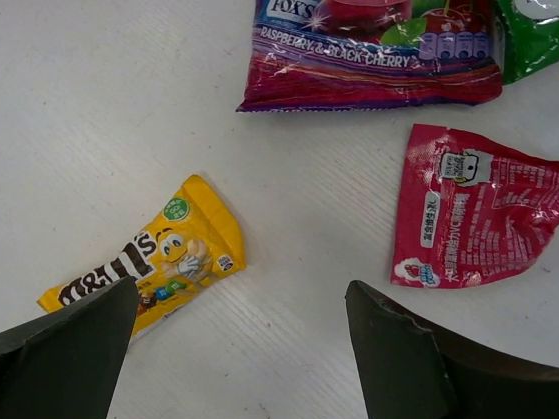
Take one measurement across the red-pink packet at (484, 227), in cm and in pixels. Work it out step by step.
Real size ≈ 7.4 cm
Opposite edges: (477, 285), (495, 143)
Size in pixels = √((495 − 477)² + (285 − 143)²) = 143 px
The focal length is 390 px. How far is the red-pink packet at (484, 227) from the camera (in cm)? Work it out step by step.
Depth = focal length × real size / size in pixels = 390 × 7.4 / 143 = 20.2 cm
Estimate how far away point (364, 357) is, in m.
0.128
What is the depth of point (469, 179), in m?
0.208
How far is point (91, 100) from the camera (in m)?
0.259
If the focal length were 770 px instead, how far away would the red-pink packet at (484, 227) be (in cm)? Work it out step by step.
Depth = focal length × real size / size in pixels = 770 × 7.4 / 143 = 39.8 cm
